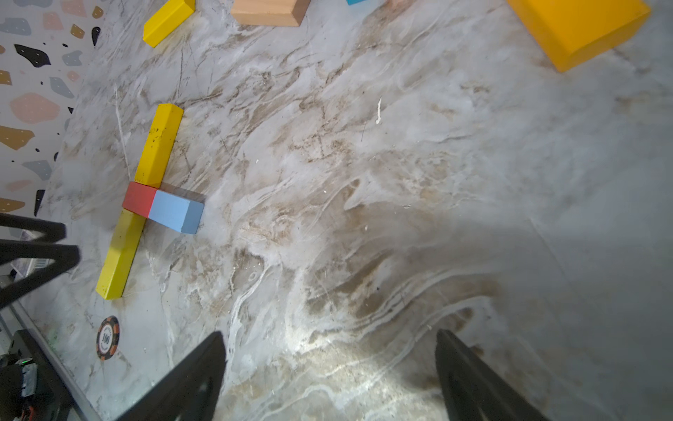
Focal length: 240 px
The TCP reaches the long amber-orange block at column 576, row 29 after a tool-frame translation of 11 centimeters to the right, 11 centimeters up and 7 centimeters forward.
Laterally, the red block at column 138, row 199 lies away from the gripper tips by 21 centimeters to the left.
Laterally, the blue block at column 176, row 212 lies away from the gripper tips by 15 centimeters to the left.
